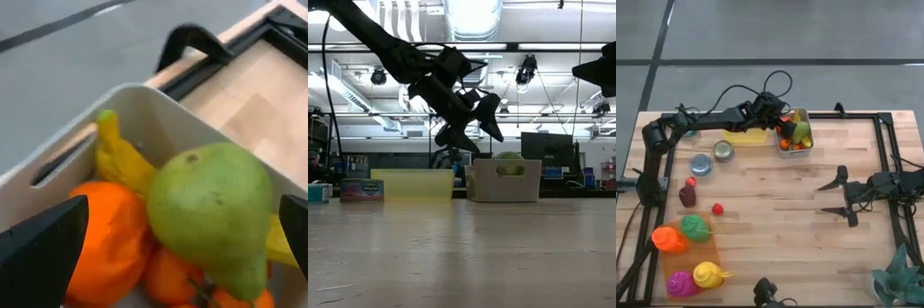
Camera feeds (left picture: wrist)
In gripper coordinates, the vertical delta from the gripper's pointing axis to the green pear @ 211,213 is 1.9 cm down.
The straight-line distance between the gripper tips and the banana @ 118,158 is 9.3 cm.
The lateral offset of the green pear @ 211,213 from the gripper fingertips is 1.5 cm to the right.
